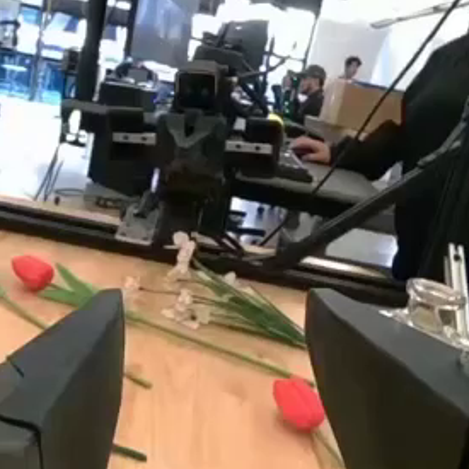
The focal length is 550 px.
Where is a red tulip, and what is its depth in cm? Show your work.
Position in the image: (299, 403)
Edge pixels: (286, 379), (312, 431)
Span in the image = sqrt((312 - 286)^2 + (431 - 379)^2) = 58 px
Actual span: about 4.4 cm
Distance = focal length * actual span / span in the image = 550 * 4.4 / 58 = 41.7 cm
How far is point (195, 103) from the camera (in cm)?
59.7
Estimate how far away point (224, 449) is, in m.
0.402
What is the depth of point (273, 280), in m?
0.777
